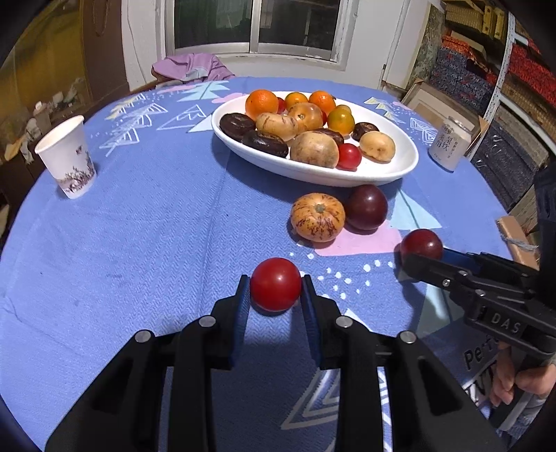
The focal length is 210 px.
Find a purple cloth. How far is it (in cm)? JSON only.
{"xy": [186, 68], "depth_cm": 73.8}
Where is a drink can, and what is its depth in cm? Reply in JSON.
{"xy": [447, 145], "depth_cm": 25.4}
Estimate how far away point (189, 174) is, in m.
0.20
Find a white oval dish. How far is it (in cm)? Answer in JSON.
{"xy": [365, 176], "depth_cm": 15.1}
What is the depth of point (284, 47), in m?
0.99
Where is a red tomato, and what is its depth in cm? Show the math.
Position in the image: (275, 280)
Edge pixels: (275, 257), (275, 311)
Apparent size = 311 − 257 = 54 px
Real size ≈ 3.0 cm
Depth = focal length × real size / apparent size = 210 × 3.0 / 54 = 11.7 cm
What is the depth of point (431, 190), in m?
0.23
